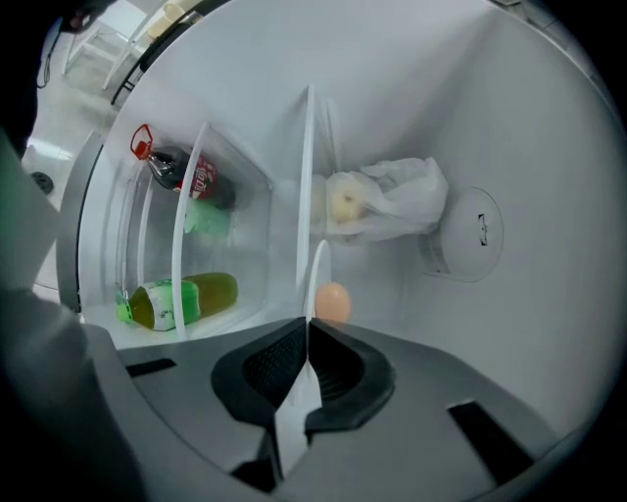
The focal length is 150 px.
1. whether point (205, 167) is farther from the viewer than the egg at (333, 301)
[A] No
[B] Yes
B
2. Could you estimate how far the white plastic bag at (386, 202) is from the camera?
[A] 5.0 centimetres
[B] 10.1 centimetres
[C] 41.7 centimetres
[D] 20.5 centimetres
D
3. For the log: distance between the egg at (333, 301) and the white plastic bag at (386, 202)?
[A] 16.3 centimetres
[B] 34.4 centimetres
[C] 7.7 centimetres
A
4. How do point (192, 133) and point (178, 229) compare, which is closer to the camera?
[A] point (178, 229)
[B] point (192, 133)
A
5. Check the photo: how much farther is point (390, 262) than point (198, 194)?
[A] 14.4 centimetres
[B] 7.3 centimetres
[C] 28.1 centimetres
B
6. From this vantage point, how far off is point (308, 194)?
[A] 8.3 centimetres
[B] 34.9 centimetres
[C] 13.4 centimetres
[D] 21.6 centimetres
C
